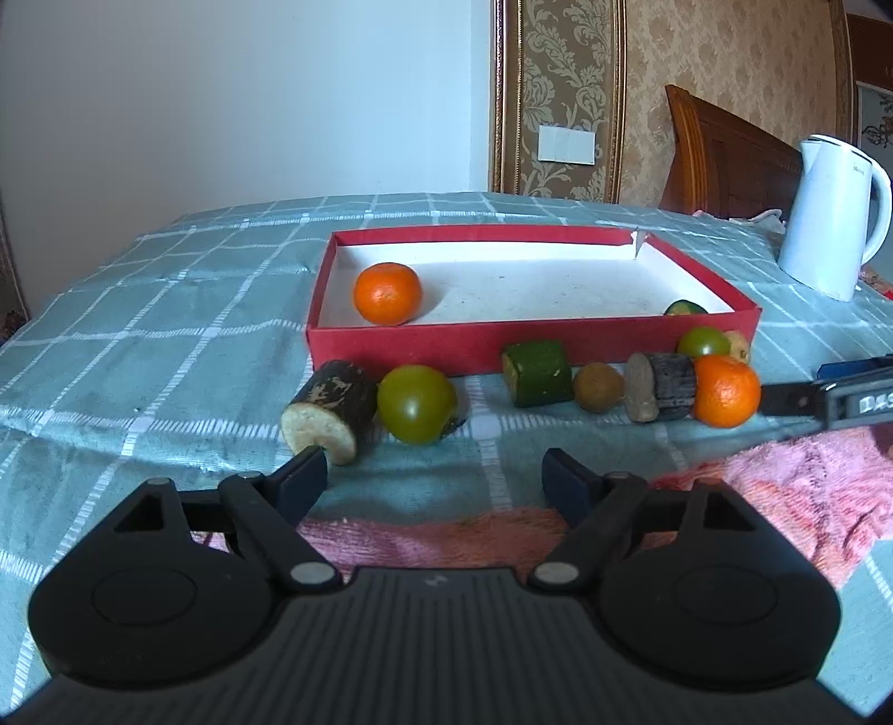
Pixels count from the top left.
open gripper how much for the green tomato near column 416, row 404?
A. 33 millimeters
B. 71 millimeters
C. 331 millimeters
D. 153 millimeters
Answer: A.
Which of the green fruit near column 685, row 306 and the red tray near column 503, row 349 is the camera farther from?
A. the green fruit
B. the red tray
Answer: A.
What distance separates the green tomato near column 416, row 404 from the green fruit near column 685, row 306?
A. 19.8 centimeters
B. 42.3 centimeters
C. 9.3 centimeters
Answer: A.
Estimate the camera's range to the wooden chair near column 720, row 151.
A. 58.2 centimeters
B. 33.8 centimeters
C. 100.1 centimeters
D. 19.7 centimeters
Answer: C.
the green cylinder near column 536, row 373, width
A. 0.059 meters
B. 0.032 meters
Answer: B.
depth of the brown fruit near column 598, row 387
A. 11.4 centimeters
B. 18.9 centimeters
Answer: B.
